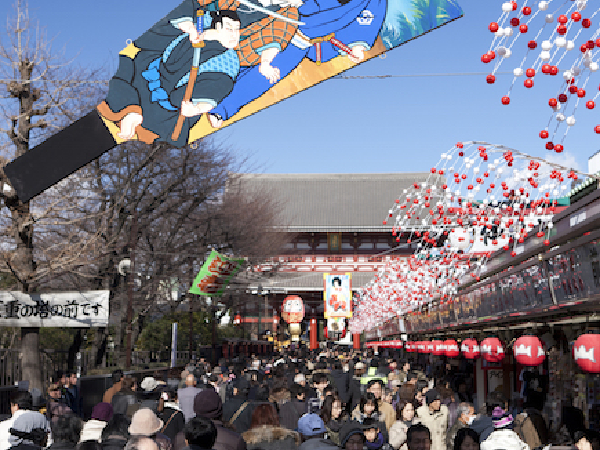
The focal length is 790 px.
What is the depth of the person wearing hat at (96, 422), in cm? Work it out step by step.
Edge pixels: (100, 401), (79, 444)
Real size ≈ 40.9 cm
Size in pixels = √((100 − 79)² + (444 − 401)²) = 48 px
Depth = focal length × real size ÷ size in pixels = 790 × 40.9 ÷ 48 = 673.1 cm
